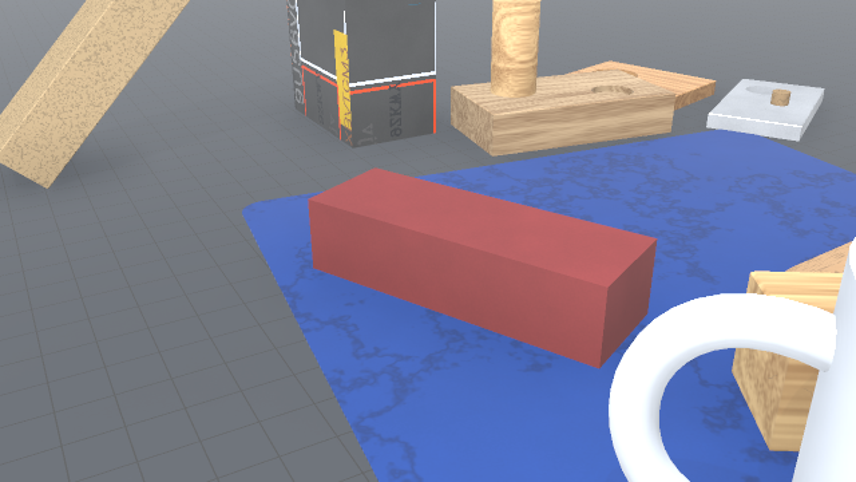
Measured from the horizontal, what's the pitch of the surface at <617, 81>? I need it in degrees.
2
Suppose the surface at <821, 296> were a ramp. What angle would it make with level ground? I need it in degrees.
0
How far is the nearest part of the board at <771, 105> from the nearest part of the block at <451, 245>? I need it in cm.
22.4
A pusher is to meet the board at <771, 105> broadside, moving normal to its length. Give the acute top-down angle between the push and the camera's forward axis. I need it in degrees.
59
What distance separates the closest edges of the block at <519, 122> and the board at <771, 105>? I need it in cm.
2.5
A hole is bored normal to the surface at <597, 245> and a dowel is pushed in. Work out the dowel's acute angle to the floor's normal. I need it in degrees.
0
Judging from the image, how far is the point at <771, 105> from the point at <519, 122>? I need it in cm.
16.8
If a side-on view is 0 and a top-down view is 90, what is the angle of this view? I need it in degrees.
26
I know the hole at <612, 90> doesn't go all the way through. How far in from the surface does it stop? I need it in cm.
0.4
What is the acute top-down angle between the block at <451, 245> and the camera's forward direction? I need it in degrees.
55
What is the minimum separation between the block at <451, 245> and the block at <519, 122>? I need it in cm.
11.1
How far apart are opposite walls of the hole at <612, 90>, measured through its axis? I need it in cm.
2.4
